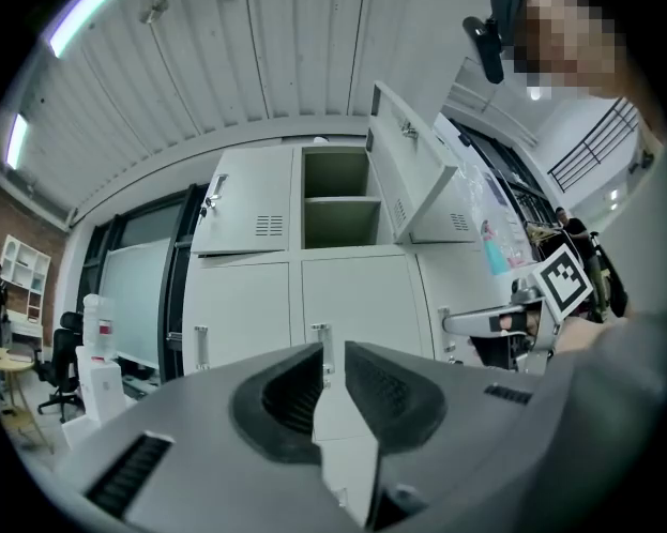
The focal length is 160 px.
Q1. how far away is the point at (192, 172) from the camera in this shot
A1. 118.5 cm

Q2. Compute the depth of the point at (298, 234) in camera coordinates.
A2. 39.3 cm

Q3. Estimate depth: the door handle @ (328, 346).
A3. 31.7 cm

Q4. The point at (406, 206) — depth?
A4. 31.8 cm

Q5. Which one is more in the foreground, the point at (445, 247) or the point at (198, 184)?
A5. the point at (445, 247)

